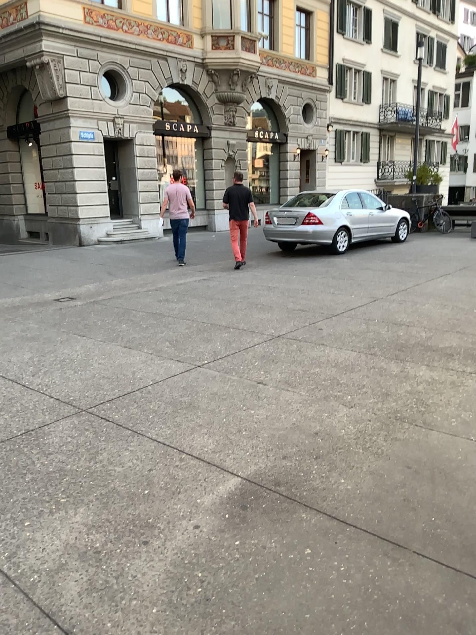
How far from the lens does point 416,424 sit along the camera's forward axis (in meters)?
3.22

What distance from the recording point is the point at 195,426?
334 centimetres

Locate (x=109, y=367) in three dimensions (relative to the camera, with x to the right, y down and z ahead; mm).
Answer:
(-1104, 437, 4484)

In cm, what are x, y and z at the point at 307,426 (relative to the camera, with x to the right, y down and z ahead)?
(42, 69, 328)

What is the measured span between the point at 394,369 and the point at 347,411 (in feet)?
2.96

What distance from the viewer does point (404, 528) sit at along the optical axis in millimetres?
2266

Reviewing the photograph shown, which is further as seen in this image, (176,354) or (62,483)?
(176,354)

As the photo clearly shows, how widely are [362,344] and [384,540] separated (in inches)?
109

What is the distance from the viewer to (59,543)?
7.41 feet

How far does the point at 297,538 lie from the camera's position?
2.24 metres

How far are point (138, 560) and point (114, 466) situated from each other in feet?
2.61

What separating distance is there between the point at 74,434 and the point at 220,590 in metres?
1.64

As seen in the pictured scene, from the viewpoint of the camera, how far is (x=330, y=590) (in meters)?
1.93

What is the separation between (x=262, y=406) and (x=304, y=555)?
152 cm

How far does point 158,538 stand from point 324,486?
852 mm

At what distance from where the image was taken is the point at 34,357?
481 cm

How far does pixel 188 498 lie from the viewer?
255 cm

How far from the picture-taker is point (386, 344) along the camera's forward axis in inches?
188

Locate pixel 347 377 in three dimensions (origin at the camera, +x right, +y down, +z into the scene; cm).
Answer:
(83, 47, 407)
